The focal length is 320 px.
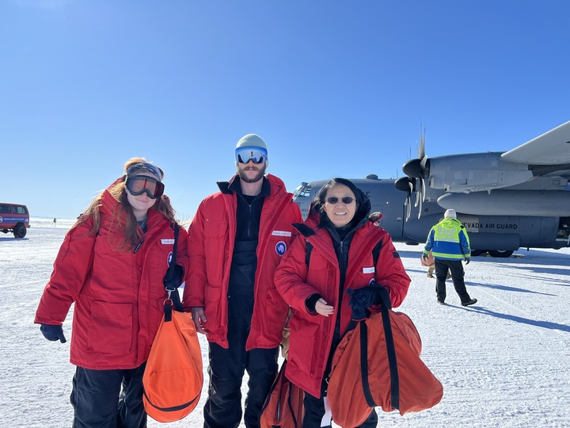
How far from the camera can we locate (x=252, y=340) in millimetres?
2137

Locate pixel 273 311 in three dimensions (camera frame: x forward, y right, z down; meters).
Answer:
(2.18, -0.08, 0.65)

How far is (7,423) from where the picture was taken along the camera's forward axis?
2.19 metres

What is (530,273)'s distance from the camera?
30.6 ft

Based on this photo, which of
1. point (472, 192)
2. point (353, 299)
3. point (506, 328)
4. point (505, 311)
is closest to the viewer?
point (353, 299)

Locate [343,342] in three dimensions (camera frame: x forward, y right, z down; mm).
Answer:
(1870, 341, 739)

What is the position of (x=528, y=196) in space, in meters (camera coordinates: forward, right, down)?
(10.28, 7.74, -0.54)

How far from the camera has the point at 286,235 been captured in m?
2.27

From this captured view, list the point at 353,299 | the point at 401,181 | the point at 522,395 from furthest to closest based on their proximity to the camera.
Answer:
the point at 401,181 → the point at 522,395 → the point at 353,299

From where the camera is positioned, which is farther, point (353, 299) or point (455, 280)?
point (455, 280)

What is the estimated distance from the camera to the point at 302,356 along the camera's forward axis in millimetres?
1939

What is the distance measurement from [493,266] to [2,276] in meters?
13.4

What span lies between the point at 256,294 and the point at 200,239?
55 centimetres

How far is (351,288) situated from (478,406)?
1.70 metres

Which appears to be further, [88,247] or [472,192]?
[472,192]

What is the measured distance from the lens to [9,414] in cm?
228

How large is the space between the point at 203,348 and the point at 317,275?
2228 mm

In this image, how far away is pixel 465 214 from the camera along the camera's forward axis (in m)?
12.3

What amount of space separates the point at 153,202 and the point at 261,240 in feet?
2.51

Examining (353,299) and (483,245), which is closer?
(353,299)

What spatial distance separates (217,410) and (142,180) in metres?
1.58

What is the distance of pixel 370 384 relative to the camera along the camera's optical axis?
1719mm

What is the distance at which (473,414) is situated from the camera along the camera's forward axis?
94.7 inches
